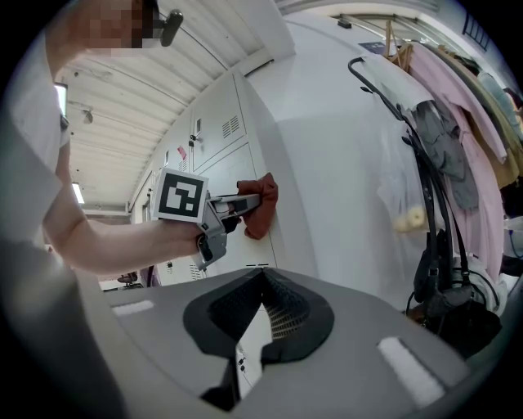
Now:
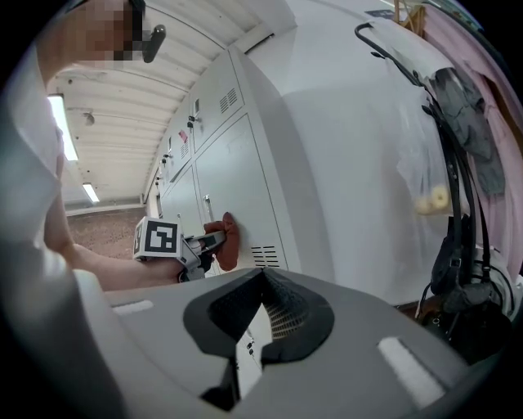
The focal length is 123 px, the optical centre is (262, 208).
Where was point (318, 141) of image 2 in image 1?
[307, 167]
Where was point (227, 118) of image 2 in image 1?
[229, 143]
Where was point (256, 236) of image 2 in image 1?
[252, 254]
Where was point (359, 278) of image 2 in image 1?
hidden
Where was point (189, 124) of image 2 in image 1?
[191, 143]
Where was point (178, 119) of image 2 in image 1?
[176, 134]
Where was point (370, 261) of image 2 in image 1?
[355, 276]
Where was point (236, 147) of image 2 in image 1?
[236, 172]
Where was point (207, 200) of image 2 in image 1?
hidden
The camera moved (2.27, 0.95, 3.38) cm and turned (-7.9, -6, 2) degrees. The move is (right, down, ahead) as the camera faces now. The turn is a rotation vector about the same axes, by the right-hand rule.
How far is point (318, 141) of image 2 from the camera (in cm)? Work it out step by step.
Same point in image 1: (307, 167)
Lens distortion: too large to triangulate
Estimated depth ≈ 54.8 cm
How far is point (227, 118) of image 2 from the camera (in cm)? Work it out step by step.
Same point in image 1: (229, 143)
Lens distortion: too large to triangulate
Estimated depth ≈ 29.6 cm
